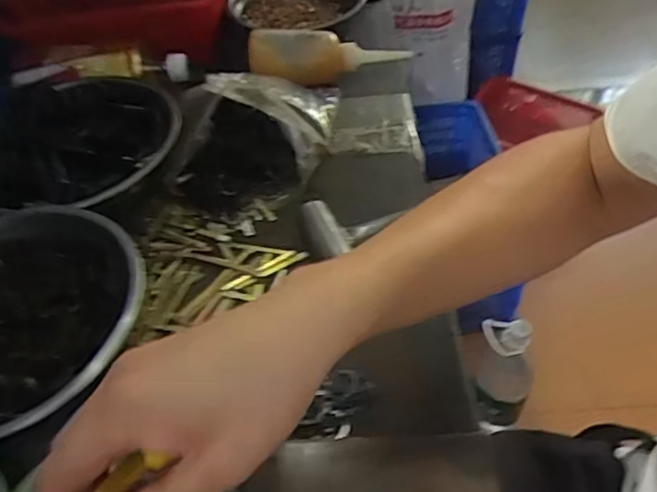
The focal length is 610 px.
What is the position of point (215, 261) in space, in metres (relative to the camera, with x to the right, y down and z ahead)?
(-0.095, 0.013, 0.517)

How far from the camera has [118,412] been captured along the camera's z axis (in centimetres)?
26.0

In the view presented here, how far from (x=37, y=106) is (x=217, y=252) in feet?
0.82

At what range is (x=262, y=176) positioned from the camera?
0.57m

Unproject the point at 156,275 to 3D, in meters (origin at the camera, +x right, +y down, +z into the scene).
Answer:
(-0.143, 0.025, 0.509)

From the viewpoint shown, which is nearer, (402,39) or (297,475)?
(297,475)

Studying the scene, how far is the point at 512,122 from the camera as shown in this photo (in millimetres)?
1719

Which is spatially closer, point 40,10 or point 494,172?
point 494,172

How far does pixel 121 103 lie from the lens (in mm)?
596

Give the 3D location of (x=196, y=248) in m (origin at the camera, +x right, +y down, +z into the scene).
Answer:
(-0.114, 0.002, 0.528)

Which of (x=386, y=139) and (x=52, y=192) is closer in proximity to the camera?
(x=52, y=192)

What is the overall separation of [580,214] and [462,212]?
0.250ft

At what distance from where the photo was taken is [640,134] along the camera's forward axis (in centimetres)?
34.3

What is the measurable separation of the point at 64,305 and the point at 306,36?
38.1cm

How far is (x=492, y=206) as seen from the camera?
0.36m

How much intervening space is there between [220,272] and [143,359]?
0.23 meters

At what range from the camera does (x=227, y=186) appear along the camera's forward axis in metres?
0.56

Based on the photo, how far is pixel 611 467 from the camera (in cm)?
50.2

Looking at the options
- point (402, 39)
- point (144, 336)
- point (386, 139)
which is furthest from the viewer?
point (402, 39)

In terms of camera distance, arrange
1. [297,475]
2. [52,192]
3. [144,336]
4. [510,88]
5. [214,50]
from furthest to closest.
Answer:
[510,88] > [214,50] > [52,192] > [144,336] > [297,475]

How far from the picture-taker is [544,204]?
369mm

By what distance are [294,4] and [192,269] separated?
0.42 metres

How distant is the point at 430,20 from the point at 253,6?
29.08 inches
